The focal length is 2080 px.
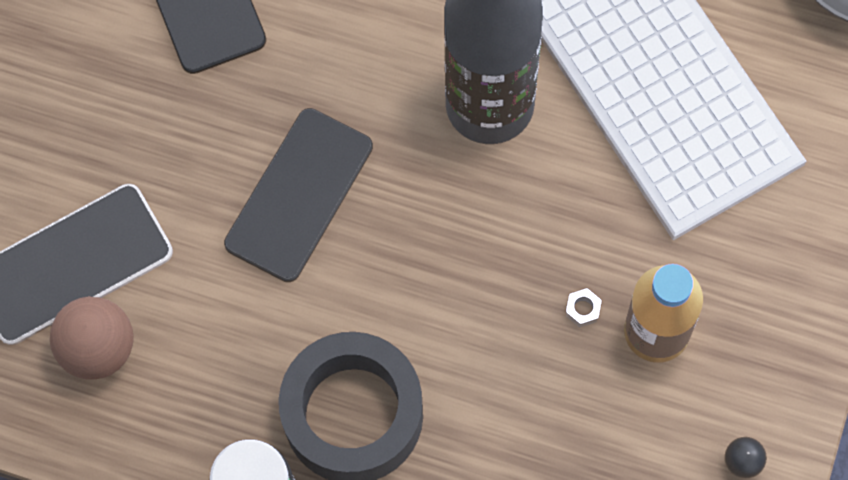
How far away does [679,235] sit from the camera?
5.652ft

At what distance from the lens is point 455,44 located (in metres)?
1.592

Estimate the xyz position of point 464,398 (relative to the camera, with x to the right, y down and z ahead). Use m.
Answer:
(0.033, 0.129, 1.689)

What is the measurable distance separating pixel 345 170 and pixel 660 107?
0.883 ft

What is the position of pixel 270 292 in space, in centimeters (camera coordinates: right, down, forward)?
(-12.7, 4.3, 172.0)

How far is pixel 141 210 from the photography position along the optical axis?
1735 millimetres

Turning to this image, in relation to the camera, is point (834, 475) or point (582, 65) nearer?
point (582, 65)

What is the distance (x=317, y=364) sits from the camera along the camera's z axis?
5.414ft

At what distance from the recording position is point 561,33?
5.805 ft

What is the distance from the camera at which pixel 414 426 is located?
1633 millimetres

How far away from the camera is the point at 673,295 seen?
61.98 inches

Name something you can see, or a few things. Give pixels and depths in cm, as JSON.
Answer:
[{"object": "ball", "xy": [91, 338], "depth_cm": 164.2}, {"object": "phone", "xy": [298, 195], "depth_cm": 173.7}]

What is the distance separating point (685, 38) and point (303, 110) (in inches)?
12.99

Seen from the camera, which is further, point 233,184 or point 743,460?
point 233,184

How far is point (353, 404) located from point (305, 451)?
7.7 centimetres

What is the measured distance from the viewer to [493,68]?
1601 mm

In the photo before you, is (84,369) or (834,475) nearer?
(84,369)

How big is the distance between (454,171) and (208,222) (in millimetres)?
210
